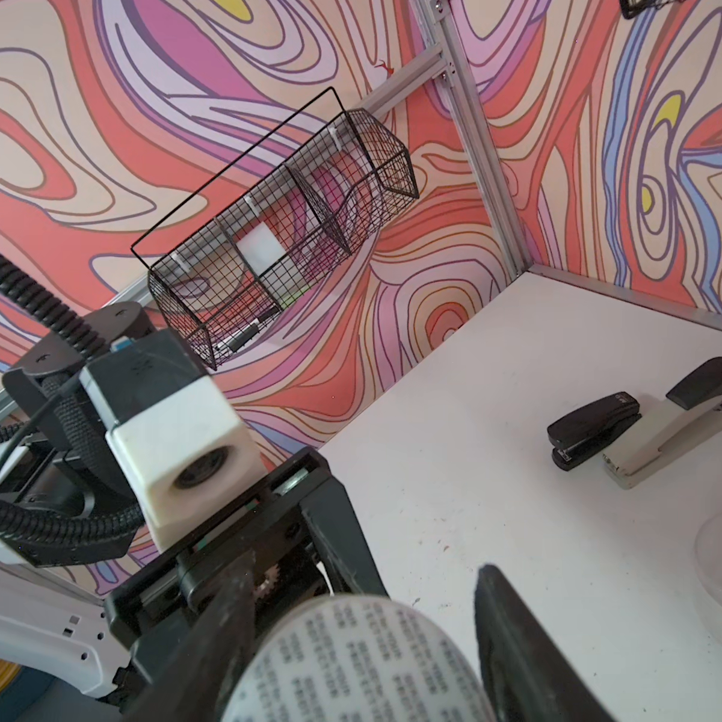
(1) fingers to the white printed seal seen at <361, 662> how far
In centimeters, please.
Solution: 1.7
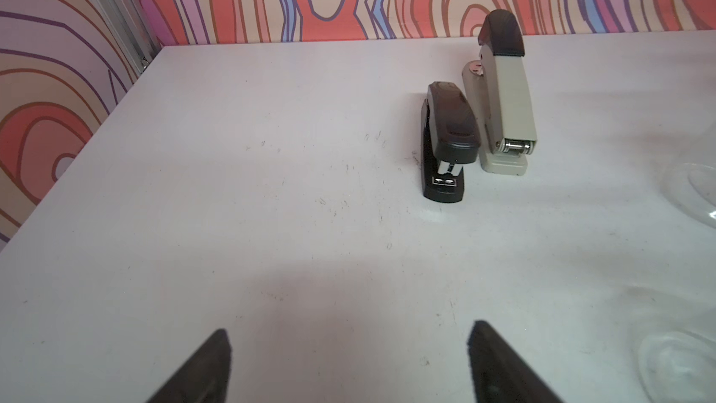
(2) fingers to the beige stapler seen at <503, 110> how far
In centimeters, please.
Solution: 20.2
